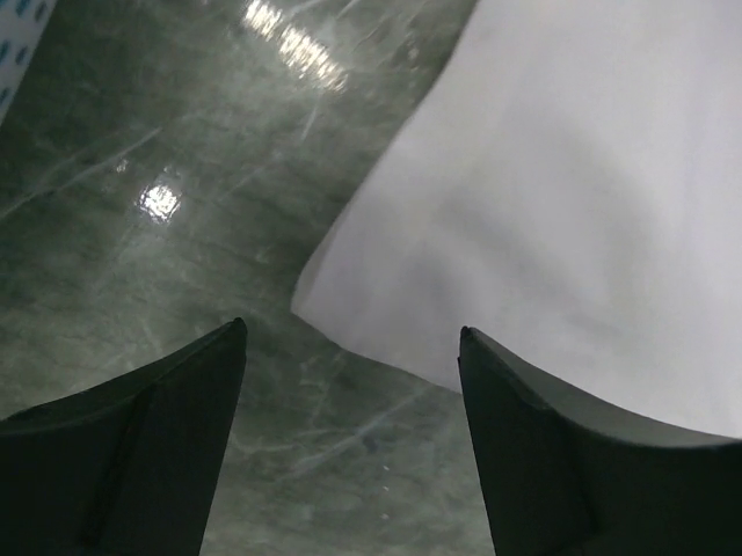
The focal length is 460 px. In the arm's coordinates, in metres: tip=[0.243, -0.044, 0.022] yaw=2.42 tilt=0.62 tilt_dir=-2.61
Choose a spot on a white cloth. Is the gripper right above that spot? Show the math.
White cloth: at (552, 205)
Going straight down, the gripper lands at: (344, 318)
Offset right in the image ≈ 0.075 m
Offset up in the image ≈ 0.038 m
Image right, in the arm's axes = (cos(yaw), sin(yaw)) = (cos(2.42), sin(2.42)) = (-0.751, 0.661)
Image up, in the arm's axes = (-sin(yaw), cos(yaw)) = (-0.661, -0.751)
Move = offset right · image right + offset up · image up = 0.075 · (-0.751, 0.661) + 0.038 · (-0.661, -0.751) = (-0.081, 0.021) m
New position = tip + move = (0.243, -0.044) + (-0.081, 0.021) = (0.162, -0.023) m
Distance to move = √((-0.081)² + 0.021²) = 0.084 m
Lined up (within 0.02 m)? 0.084 ≥ 0.02, so no
